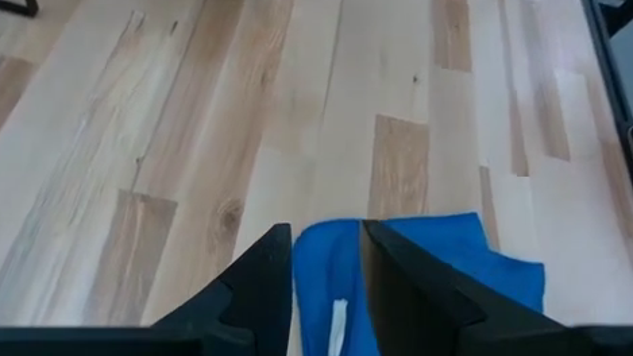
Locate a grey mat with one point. Not found
quick q: the spot at pixel (x=556, y=50) under 20 centimetres from the cam? No
Between the spot at pixel (x=590, y=167) and the spot at pixel (x=289, y=19), how far is it? 29.6 centimetres
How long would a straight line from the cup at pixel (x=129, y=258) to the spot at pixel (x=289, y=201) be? Cup not visible
